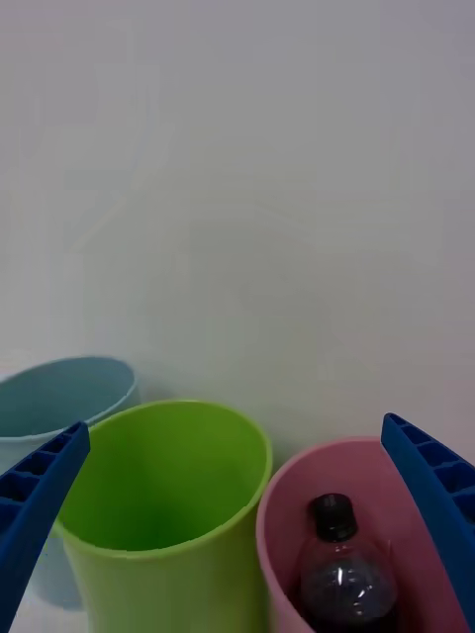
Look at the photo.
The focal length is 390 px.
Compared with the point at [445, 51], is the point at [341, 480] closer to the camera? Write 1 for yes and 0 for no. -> 0
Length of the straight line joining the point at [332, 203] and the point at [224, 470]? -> 10.3 inches
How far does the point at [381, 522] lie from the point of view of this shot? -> 11.8 inches
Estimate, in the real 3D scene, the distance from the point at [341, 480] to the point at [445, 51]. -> 12.1 inches
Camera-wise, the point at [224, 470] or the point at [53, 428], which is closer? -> the point at [224, 470]
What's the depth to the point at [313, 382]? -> 14.8 inches
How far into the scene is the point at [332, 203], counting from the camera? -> 12.5 inches
